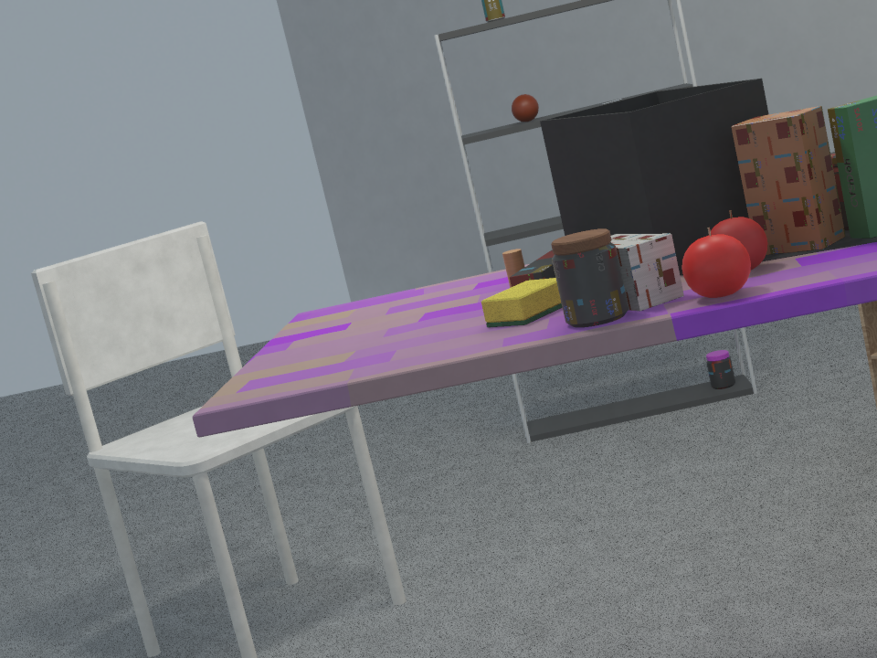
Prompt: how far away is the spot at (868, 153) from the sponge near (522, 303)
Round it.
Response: Close to 47 cm.

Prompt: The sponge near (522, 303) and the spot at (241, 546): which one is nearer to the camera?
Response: The sponge near (522, 303), it seems.

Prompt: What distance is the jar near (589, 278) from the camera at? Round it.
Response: Depth: 166 cm.

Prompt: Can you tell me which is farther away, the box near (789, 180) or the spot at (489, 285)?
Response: It's the spot at (489, 285).

